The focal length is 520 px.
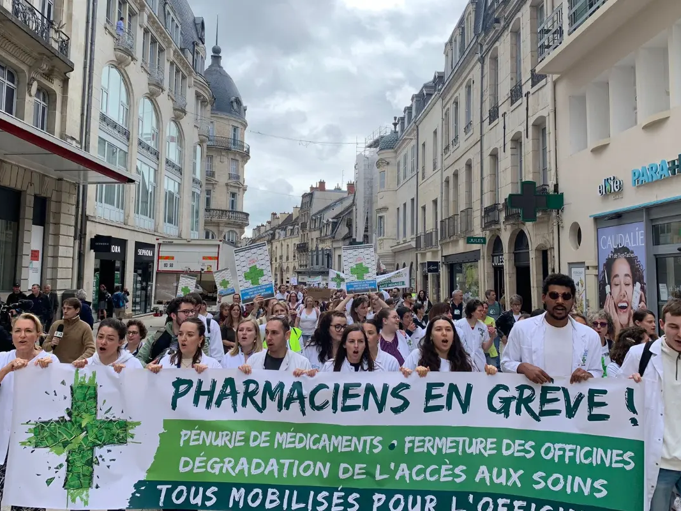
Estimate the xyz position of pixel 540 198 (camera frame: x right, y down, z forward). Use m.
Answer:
(5.33, -1.51, 13.82)

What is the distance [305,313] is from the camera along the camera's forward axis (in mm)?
9914

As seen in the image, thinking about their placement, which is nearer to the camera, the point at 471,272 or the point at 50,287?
the point at 50,287

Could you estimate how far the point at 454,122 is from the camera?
2422 cm

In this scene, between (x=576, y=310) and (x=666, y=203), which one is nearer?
(x=666, y=203)

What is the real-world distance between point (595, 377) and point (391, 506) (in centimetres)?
172

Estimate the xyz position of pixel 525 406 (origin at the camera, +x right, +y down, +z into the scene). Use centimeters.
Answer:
(136, 111, 382)

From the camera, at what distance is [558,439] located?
3.75m

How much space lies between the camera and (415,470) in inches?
147

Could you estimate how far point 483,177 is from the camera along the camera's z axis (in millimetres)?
19441

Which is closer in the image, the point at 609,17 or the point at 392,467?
the point at 392,467

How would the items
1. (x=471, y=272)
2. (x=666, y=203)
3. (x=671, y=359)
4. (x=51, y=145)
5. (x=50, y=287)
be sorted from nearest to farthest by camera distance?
(x=671, y=359), (x=666, y=203), (x=51, y=145), (x=50, y=287), (x=471, y=272)

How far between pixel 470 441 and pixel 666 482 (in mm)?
1259

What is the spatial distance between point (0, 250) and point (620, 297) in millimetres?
15988

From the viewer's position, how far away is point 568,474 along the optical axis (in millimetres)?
3651

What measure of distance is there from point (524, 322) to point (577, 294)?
33.0 ft

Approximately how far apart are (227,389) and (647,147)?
386 inches

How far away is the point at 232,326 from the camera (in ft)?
26.9

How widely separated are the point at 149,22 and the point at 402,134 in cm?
1764

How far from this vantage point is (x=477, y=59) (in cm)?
2052

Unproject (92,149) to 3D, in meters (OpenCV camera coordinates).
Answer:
(-8.96, -3.81, 18.67)

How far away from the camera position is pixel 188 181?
31.1 metres

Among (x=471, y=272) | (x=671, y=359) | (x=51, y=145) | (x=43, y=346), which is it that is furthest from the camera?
(x=471, y=272)
